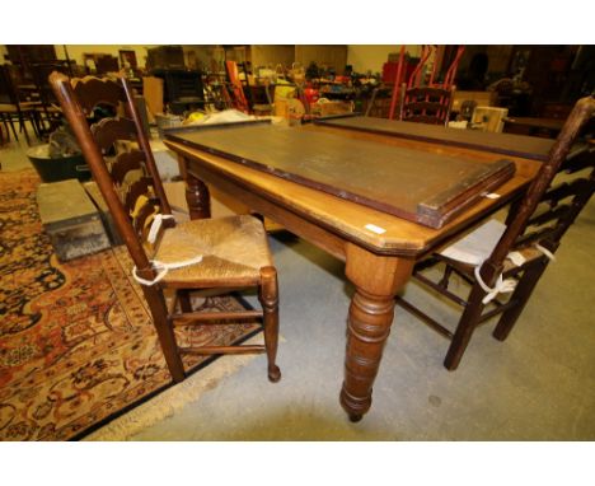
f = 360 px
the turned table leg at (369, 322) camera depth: 1.2 meters.
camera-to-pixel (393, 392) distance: 1.8 meters.
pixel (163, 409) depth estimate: 1.7 meters.
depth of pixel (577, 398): 1.7 meters.
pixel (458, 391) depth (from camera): 1.8 meters.
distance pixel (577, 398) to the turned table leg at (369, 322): 1.3 meters.
